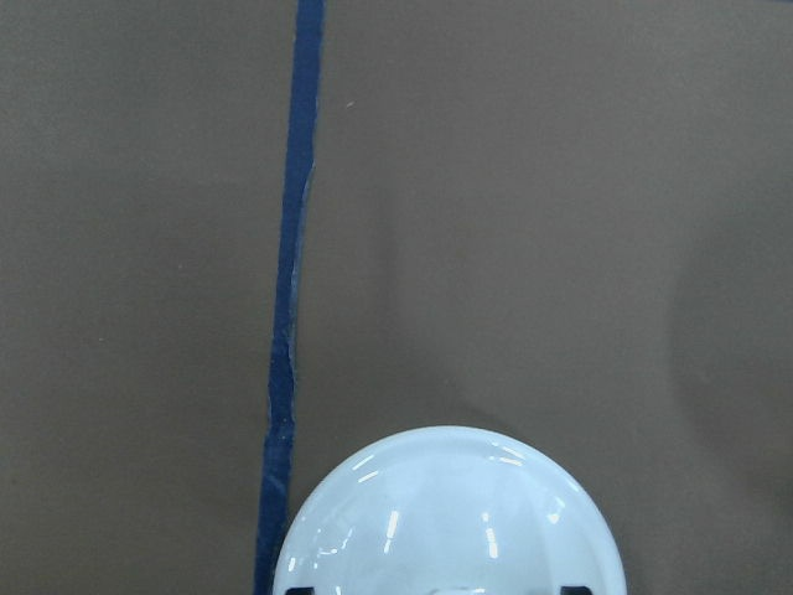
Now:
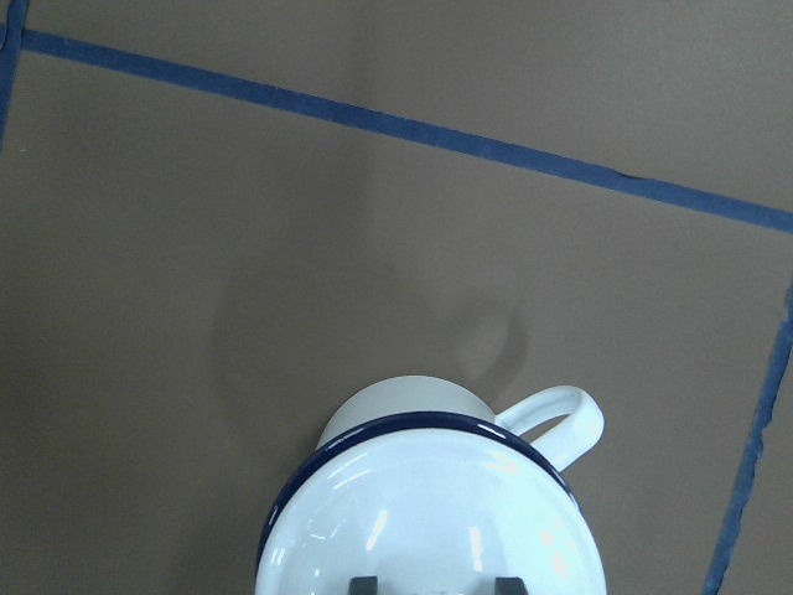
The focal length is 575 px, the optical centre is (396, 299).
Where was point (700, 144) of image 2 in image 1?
out of view
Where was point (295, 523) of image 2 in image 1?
moved
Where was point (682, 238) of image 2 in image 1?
out of view
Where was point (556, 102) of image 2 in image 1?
out of view
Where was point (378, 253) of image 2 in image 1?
out of view
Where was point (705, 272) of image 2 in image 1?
out of view
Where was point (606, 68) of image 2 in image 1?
out of view
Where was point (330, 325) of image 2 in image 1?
out of view
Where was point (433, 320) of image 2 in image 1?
out of view
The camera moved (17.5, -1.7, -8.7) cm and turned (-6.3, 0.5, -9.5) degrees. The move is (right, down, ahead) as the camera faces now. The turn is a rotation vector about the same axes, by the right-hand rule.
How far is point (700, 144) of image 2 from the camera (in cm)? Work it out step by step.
In image 1: out of view, so can't triangulate
Depth ≈ 27.3 cm
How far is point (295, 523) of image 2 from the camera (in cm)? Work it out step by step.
In image 1: it moved, so can't triangulate
Depth ≈ 16.5 cm
